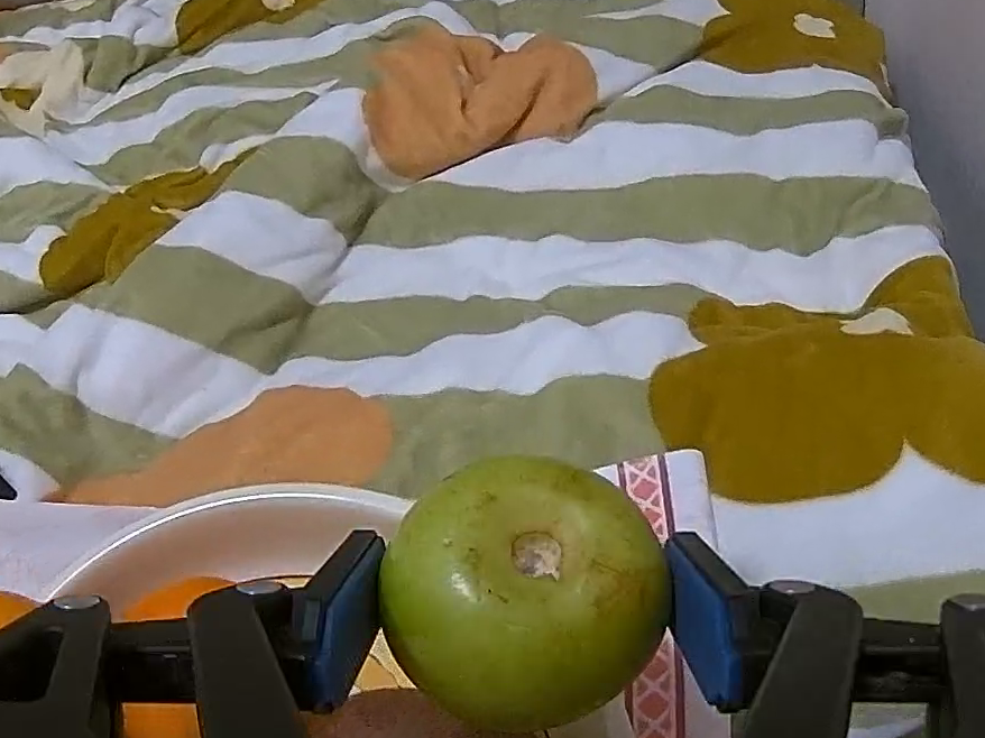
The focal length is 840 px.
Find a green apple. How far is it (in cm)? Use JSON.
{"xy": [525, 608], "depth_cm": 11.5}
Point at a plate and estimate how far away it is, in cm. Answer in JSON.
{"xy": [237, 507], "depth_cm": 25.0}
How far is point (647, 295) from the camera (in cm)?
56.1
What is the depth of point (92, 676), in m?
0.072
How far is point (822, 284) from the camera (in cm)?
58.1
